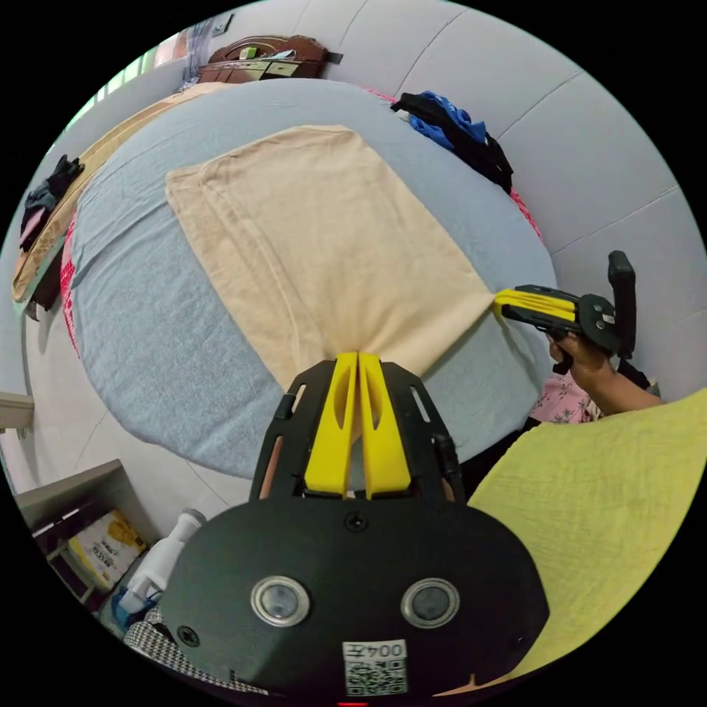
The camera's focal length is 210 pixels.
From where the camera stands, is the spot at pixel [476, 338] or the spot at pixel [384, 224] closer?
The spot at pixel [384, 224].
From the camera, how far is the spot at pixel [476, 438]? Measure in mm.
The spot at pixel [476, 438] sits about 316 millimetres away.
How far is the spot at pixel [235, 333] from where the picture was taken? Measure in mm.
That's 223 millimetres.
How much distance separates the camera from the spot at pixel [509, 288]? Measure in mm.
427 millimetres or so.
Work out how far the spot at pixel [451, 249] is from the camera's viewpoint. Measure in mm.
About 351 millimetres from the camera.
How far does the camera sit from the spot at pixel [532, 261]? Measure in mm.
That's 535 millimetres.
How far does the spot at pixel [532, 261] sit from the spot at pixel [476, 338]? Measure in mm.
About 545 millimetres, straight-line.
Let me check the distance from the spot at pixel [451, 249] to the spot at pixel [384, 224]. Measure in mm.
Looks like 151 millimetres.
